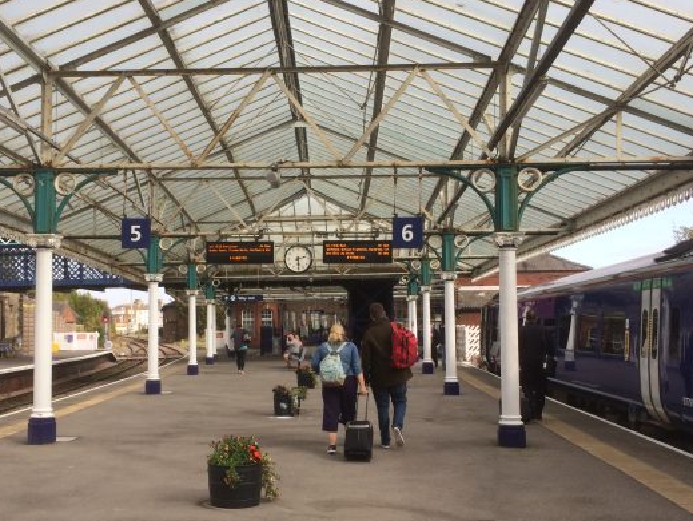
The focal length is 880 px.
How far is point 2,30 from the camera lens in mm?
10945

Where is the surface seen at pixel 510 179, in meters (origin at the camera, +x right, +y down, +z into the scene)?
(2.29, -1.13, 12.48)

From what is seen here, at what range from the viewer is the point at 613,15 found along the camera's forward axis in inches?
411

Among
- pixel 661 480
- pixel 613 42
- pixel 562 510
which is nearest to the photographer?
pixel 562 510

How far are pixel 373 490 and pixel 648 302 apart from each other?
643cm

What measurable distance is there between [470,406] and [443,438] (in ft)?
17.1

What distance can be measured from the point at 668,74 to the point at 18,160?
32.1ft

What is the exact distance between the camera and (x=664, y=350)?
12287 millimetres

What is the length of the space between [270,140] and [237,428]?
427 inches

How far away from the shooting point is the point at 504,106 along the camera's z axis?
41.5 feet

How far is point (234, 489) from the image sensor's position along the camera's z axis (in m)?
7.51

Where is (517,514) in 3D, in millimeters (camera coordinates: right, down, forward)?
(1446, 2159, 7520)

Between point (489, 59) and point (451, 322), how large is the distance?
990 cm

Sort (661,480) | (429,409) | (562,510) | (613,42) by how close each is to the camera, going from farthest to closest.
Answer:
1. (429,409)
2. (613,42)
3. (661,480)
4. (562,510)

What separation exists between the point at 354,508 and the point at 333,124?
1492 centimetres

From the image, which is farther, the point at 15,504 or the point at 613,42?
the point at 613,42

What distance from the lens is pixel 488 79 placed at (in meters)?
14.1

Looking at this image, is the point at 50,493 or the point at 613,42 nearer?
the point at 50,493

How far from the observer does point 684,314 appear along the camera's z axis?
11.6 m

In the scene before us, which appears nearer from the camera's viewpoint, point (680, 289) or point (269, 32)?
point (680, 289)

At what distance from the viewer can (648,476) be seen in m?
9.35

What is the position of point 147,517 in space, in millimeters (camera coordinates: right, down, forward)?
(-1666, 2154, 7242)

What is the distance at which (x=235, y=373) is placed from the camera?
30101 mm
